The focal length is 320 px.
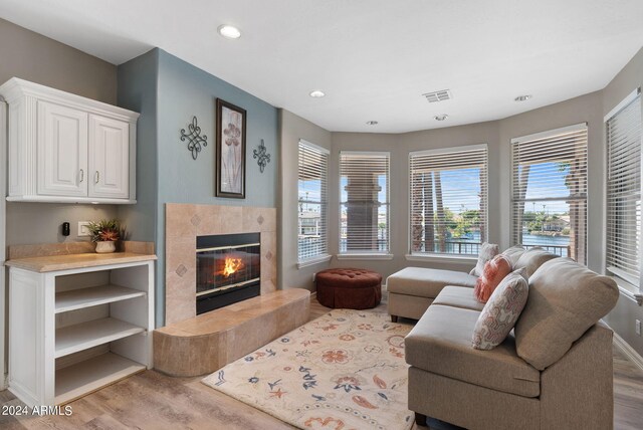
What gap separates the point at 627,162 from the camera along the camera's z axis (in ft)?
9.70

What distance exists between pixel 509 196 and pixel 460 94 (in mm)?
1679

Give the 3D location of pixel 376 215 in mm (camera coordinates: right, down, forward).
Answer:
(922, 8, 5312)

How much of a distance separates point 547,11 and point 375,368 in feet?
9.51

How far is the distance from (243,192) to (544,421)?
10.3 ft

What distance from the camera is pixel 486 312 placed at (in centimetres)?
183

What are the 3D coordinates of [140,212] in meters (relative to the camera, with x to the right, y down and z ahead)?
(-1.59, -0.02, 2.76)

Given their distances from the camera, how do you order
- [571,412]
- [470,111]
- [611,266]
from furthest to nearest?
[470,111], [611,266], [571,412]

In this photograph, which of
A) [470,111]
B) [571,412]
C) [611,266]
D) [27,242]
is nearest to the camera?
[571,412]

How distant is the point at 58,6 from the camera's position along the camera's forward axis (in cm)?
215

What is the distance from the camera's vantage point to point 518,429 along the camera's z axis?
1.63m

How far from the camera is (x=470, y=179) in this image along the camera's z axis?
4.80m

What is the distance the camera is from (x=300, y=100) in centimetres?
388

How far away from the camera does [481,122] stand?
4645mm

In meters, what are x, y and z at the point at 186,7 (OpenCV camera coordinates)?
(-0.92, -1.41, 2.14)

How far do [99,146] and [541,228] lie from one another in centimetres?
491

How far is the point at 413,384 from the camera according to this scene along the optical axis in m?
1.87

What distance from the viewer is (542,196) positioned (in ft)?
13.3

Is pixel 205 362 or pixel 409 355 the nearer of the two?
pixel 409 355

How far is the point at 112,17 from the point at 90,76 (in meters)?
0.79

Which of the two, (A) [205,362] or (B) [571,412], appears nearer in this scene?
(B) [571,412]

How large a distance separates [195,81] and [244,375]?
8.67ft

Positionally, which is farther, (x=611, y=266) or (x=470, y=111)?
(x=470, y=111)
